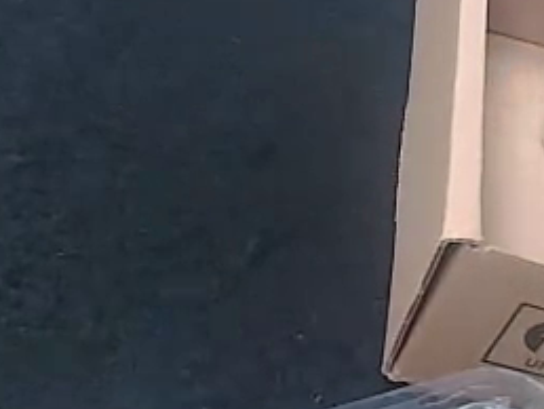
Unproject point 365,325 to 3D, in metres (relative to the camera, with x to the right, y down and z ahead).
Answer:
(0.024, 0.031, 0.241)

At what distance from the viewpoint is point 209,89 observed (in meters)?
0.289

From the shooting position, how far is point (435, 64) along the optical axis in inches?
10.49

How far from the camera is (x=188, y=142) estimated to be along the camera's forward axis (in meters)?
0.273

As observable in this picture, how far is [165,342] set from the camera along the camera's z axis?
227mm

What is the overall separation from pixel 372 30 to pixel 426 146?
0.091m

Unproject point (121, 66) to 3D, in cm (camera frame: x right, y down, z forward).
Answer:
(-4.4, -4.0, 28.8)

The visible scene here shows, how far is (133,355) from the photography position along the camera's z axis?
0.223 m

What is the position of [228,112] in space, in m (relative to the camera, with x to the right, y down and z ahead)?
(-0.013, -0.027, 0.284)

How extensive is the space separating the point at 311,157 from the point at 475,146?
0.241 feet

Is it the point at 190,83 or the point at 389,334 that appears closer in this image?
the point at 389,334

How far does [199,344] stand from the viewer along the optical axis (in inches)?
8.98

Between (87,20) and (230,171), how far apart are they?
2.78 inches

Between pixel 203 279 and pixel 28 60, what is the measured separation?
8.9cm

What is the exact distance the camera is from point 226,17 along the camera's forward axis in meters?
0.313

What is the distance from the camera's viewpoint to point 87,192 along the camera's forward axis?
0.253m

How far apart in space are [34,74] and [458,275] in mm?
143

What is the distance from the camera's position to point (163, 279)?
239 millimetres

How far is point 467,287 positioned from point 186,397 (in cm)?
6.9
